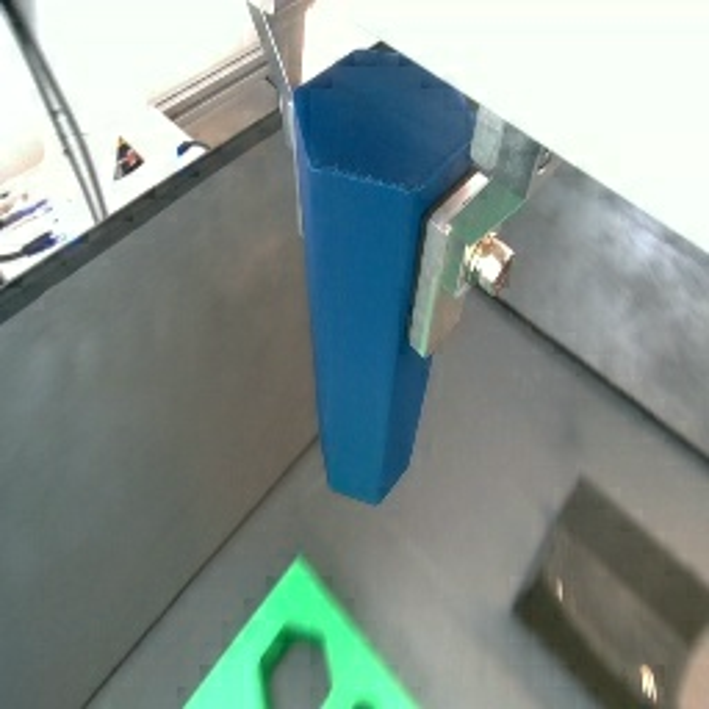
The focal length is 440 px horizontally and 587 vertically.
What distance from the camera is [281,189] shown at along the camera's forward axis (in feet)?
1.35

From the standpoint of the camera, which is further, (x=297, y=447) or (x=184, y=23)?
(x=184, y=23)

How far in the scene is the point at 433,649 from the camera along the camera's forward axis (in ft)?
1.15

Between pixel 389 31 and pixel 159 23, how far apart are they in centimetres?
86.2

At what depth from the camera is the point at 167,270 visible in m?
0.36

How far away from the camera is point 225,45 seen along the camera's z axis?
866mm

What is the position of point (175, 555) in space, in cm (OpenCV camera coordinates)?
(-14.3, 12.5, 36.3)

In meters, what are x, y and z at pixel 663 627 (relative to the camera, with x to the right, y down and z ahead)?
(0.260, 0.166, 0.352)

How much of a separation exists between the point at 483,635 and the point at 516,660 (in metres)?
0.03

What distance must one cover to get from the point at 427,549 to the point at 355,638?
107 millimetres

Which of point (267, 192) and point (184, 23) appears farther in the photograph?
point (184, 23)

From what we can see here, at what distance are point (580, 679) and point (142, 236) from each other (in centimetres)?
43.5

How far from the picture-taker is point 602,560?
1.231ft

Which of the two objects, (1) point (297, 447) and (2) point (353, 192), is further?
(1) point (297, 447)

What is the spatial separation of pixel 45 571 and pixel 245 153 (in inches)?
11.73

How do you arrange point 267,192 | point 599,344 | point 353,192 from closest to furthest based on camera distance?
point 353,192 → point 267,192 → point 599,344

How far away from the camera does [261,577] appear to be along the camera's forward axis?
1.242 feet

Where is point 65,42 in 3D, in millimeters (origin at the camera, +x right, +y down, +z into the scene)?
(-252, -212, 385)

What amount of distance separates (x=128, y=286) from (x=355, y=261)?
27.3 centimetres

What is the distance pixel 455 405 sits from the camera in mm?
461

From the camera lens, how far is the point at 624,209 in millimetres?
451

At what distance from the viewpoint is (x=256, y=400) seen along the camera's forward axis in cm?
40.0

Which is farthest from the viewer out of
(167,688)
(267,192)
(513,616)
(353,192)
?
(267,192)
